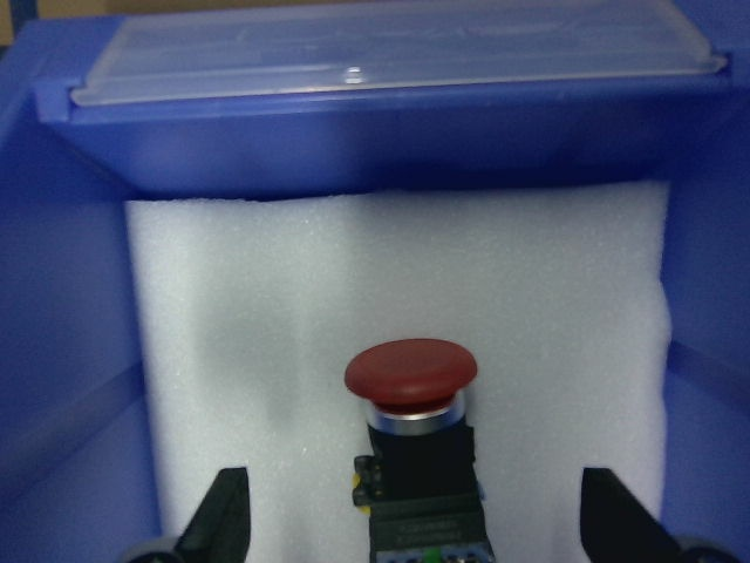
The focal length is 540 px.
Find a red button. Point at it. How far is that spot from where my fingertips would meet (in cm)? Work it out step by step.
Where the fingertips would meet: at (420, 478), depth ≈ 16.0 cm
Red button: at (407, 375), depth ≈ 14.8 cm
Forward = object depth − fingertip depth = 14.8 − 16.0 = -1.2 cm
Right of the fingertips ≈ -0.5 cm
Down from the fingertips ≈ -3.2 cm
Total distance = √(forward² + right² + down²) = √((-1.2)² + (-0.5)² + (-3.2)²) = 3.5 cm
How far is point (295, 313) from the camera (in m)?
0.176
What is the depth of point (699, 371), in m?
0.161
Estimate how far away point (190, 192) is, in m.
0.171
